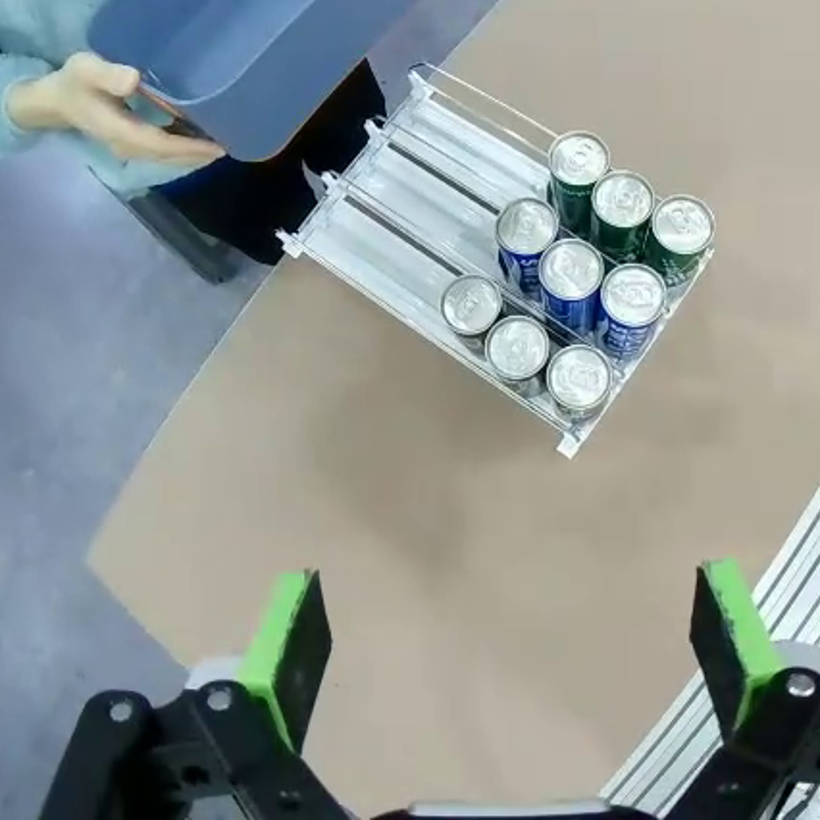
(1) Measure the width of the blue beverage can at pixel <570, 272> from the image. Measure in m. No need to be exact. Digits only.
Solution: 0.04
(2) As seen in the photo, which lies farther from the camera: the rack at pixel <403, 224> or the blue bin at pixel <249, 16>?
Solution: rack
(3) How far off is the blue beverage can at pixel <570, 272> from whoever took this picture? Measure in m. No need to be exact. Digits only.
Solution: 0.54
